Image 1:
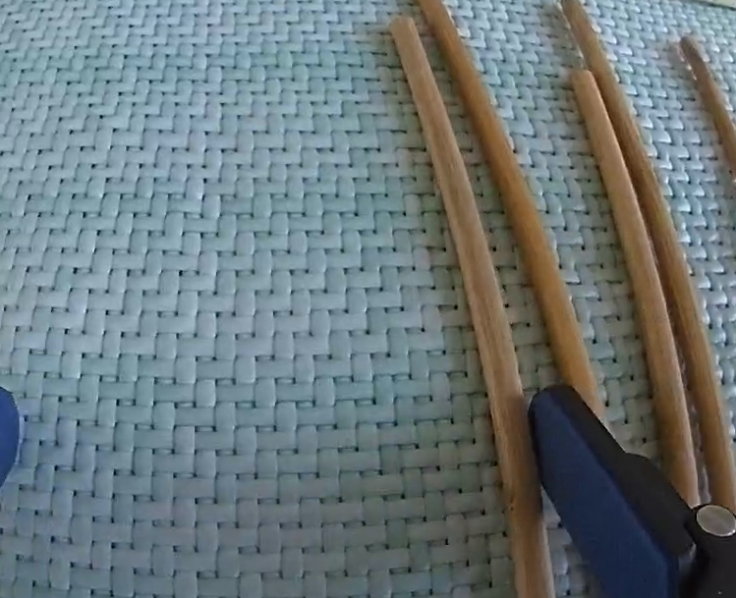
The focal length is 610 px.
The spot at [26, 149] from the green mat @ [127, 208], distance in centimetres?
3.5 cm
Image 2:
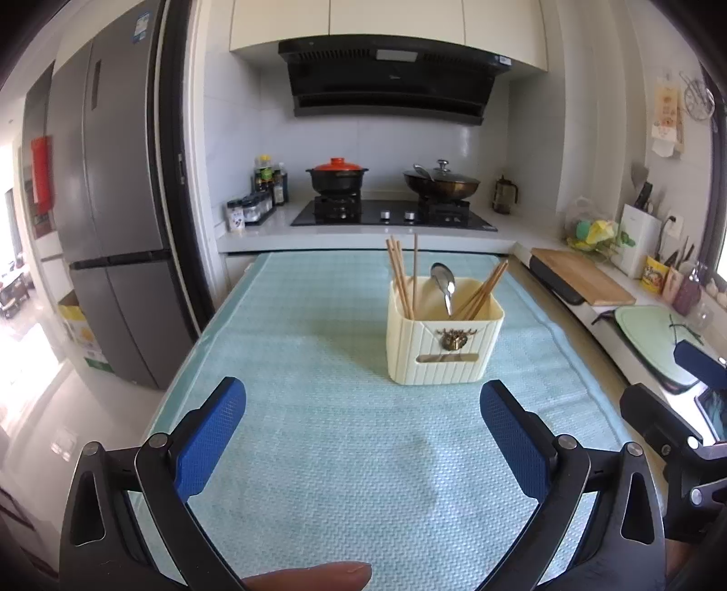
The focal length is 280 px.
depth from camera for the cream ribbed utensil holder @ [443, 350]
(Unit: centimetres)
37.6 cm
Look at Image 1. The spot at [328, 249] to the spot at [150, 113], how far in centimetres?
5.8 cm
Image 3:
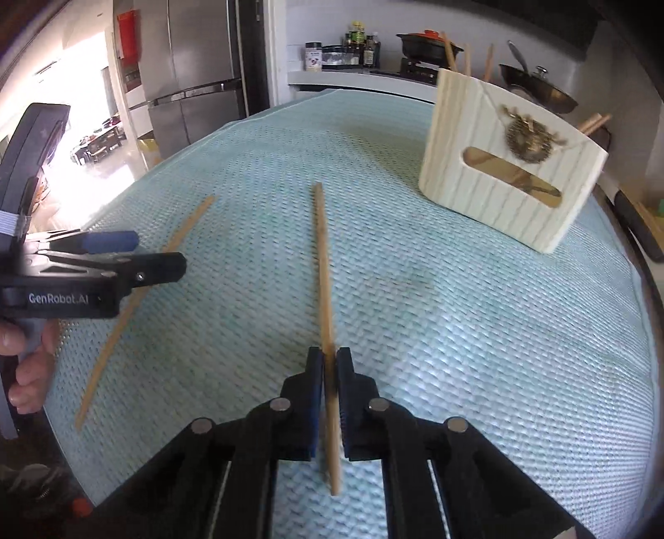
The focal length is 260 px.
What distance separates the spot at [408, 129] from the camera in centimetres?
35.4 cm
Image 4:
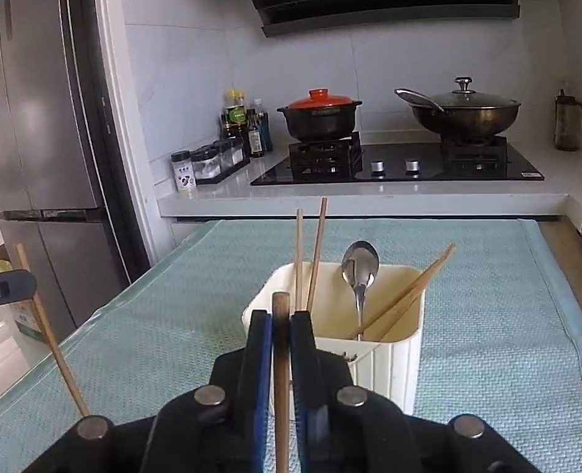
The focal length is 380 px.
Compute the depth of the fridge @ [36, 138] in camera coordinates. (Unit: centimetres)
101.5 cm
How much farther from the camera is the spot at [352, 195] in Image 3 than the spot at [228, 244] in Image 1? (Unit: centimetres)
9.2 cm
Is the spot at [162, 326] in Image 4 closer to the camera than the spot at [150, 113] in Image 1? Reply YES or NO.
NO
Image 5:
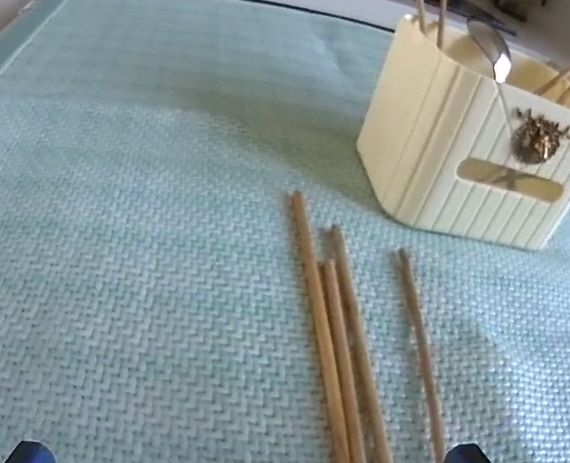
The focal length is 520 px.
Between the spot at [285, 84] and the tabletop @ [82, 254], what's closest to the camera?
the tabletop @ [82, 254]
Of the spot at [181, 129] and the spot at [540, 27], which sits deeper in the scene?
the spot at [540, 27]
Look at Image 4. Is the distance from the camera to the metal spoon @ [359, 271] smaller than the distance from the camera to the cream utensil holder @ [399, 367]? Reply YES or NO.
NO
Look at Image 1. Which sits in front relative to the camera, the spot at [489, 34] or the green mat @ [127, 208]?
the green mat @ [127, 208]
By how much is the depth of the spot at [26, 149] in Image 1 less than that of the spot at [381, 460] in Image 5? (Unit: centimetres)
8.0 cm
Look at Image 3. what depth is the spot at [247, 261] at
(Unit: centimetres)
16.9 cm
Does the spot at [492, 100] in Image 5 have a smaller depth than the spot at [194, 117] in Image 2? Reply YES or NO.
YES
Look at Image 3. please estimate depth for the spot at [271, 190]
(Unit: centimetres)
22.5 cm
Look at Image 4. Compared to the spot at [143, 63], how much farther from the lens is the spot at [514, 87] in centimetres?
15.2 cm
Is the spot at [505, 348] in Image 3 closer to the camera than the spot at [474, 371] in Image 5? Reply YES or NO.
YES
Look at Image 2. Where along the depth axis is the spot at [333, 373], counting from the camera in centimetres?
44.0 cm
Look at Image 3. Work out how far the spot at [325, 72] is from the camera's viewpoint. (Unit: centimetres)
57.3 cm
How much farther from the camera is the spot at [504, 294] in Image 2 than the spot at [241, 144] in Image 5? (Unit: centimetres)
26.0 cm
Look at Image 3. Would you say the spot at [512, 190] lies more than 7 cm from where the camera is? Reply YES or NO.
YES
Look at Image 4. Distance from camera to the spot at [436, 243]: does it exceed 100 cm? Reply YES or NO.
NO
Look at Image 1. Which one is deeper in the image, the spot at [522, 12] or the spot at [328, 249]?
the spot at [522, 12]
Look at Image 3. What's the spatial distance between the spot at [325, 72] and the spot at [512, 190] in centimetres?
72.4 cm
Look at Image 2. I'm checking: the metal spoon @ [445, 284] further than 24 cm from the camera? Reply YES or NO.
YES
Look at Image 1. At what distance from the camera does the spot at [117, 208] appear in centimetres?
12.7 cm
